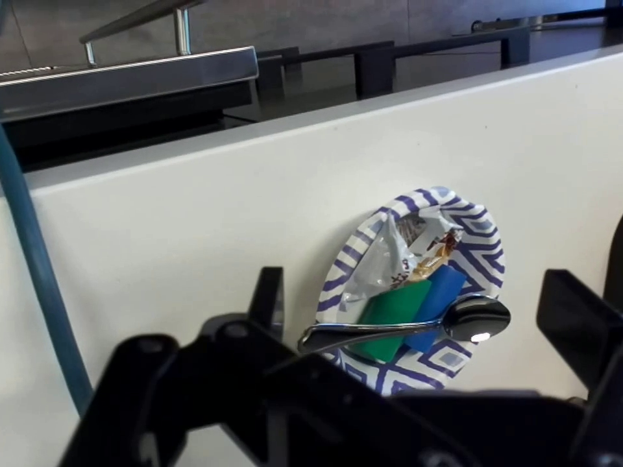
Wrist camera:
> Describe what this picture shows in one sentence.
A black gripper is over a white surface where a blue-and-white patterned bowl holds a green block, a blue block, a crumpled wrapper and a shiny spoon.
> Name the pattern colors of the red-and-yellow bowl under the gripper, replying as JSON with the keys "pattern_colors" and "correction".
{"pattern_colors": ["blue", "white"], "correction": "The bowl is not red and yellow; it has a blue-and-white pattern."}
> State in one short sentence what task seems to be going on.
The gripper seems to be picking items from a patterned bowl or placing them in it.
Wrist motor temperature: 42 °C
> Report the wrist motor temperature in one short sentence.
The wrist motor temperature is 42 °C.
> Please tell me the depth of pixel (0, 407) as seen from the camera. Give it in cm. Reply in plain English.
22.2cm.
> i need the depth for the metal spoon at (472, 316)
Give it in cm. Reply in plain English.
The depth is 31.6cm.
